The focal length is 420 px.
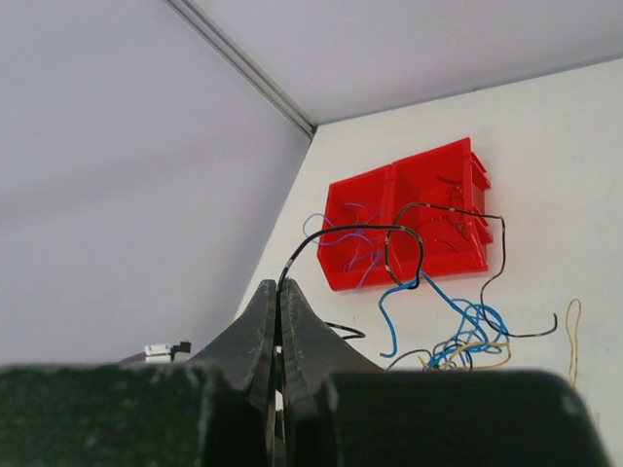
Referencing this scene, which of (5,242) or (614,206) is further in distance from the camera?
(5,242)

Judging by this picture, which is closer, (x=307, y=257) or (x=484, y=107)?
(x=484, y=107)

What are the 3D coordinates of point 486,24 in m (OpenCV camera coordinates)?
(0.258, -0.310, 0.641)

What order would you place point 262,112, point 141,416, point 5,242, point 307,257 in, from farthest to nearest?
1. point 262,112
2. point 307,257
3. point 5,242
4. point 141,416

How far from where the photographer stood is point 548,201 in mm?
555

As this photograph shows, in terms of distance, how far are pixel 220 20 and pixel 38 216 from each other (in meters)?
0.506

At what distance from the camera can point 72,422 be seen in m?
0.029

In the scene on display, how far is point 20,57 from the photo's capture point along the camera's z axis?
2.044 feet

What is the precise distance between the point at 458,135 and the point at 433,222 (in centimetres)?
16.9

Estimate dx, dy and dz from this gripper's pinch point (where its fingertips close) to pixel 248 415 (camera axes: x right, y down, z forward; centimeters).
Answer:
(0.5, 0.1, -10.3)

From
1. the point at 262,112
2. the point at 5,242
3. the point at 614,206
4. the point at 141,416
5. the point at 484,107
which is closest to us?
the point at 141,416

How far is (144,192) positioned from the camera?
76.5 centimetres

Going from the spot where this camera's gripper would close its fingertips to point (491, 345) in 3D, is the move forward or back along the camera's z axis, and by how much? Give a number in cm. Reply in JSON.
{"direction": "forward", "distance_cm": 35.8}

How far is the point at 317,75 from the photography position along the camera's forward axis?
0.865 m

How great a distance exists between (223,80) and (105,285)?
0.483 meters

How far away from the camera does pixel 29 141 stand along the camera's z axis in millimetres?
633

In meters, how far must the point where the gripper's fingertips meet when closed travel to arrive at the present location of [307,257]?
0.651

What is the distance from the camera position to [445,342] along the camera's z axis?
548mm

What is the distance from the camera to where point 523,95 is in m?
0.668

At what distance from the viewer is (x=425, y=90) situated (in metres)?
0.799

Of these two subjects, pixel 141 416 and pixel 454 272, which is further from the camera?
pixel 454 272

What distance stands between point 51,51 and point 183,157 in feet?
0.914

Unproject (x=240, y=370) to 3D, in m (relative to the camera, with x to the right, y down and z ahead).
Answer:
(-0.012, 0.024, 0.071)

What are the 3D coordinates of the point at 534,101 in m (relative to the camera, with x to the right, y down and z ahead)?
(0.332, -0.197, 0.649)

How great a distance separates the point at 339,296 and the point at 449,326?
7.81 inches

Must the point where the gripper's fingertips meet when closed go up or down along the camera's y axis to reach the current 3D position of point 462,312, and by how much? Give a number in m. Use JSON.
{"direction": "down", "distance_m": 0.083}

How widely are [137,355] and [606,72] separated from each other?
0.834m
